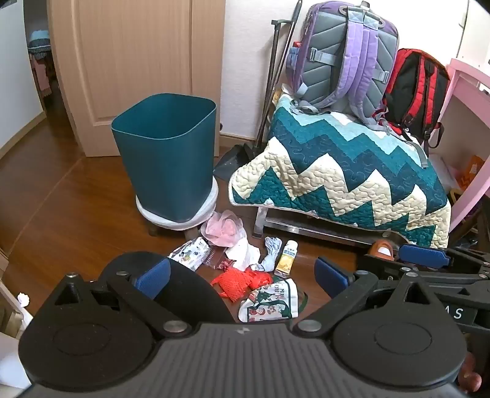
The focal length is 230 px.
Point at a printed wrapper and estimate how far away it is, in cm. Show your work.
Location: (191, 253)
Edge pixels: (183, 244), (201, 264)
Size in the image = √((201 - 183)² + (264 - 244)²) = 27 px
Real size ≈ 8.6 cm
Distance from the camera = focal length × real size / size in the image = 230 × 8.6 / 27 = 73.3 cm
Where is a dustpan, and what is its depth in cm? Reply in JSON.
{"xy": [230, 159], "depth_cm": 105.8}
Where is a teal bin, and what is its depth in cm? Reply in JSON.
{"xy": [167, 153], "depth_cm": 44.2}
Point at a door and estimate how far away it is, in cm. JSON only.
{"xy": [132, 55], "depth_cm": 69.5}
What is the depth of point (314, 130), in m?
0.627
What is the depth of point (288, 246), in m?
0.747
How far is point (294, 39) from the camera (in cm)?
67.4
